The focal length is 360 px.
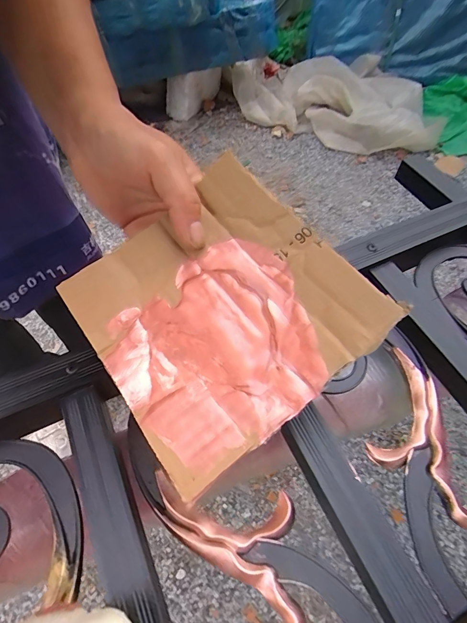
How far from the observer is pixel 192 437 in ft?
0.647

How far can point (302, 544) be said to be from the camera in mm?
768

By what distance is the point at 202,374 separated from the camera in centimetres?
21.7

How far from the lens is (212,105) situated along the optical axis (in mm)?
1396

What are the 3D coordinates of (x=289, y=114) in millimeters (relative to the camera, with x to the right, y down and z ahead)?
(205, -724, 1330)

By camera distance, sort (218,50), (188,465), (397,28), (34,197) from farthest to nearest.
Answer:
(397,28) > (218,50) > (34,197) > (188,465)

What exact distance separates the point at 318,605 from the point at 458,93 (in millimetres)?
1781

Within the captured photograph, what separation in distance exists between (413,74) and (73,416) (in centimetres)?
170.4

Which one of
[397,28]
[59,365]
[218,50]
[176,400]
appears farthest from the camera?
[397,28]

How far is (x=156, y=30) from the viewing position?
109.1 cm

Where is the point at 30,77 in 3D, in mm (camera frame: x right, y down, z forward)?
(-140, -162, 250)

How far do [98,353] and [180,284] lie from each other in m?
0.067

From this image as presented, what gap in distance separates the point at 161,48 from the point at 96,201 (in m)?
1.165

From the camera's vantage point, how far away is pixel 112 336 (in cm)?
22.5

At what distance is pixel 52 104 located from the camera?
245 millimetres

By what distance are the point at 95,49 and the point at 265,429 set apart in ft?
0.911

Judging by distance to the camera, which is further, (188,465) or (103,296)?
(103,296)

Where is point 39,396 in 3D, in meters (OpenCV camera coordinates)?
(-0.137, 0.061, 0.256)

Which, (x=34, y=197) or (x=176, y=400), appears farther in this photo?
(x=34, y=197)

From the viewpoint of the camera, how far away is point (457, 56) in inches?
44.12

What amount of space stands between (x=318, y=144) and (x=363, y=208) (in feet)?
0.936

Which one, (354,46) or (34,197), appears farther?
(354,46)

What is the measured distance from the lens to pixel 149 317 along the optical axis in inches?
9.12
